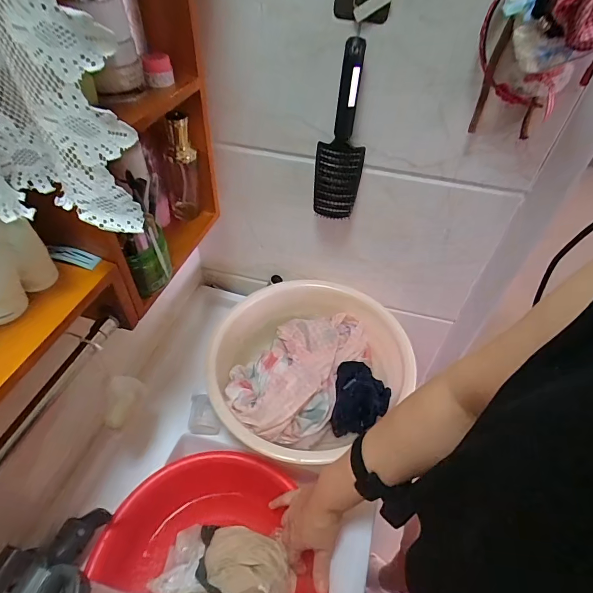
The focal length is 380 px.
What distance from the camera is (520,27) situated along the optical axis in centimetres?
39.5

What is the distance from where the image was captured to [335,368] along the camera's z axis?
0.70m

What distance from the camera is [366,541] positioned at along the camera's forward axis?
0.56 metres

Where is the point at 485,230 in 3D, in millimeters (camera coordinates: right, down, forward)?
(305, -107, 609)

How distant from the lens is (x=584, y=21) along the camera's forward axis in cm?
35.5

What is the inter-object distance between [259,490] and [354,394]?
23.4 centimetres

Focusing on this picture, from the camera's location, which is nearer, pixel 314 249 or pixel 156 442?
pixel 156 442

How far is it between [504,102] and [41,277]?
0.57 metres

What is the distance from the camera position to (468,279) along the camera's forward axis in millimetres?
695

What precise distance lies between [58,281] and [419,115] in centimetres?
50.1

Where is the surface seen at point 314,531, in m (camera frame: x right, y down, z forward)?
(0.023, 0.309, 0.497)

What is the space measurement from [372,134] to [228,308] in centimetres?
48.7

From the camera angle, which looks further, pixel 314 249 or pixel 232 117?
pixel 314 249

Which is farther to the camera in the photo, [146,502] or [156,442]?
[156,442]

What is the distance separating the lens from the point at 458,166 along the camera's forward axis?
56.8cm

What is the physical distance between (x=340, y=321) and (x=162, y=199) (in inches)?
16.21

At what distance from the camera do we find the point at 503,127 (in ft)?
1.67

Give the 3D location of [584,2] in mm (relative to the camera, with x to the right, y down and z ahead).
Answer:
(263, -269, 345)

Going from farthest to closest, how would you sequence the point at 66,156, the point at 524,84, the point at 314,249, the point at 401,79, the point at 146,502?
the point at 314,249 → the point at 146,502 → the point at 401,79 → the point at 524,84 → the point at 66,156

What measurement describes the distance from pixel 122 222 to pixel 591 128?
1.861ft

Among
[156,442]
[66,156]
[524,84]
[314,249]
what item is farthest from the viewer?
[314,249]

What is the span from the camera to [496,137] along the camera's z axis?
523 millimetres

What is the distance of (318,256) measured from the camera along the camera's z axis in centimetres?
76.9
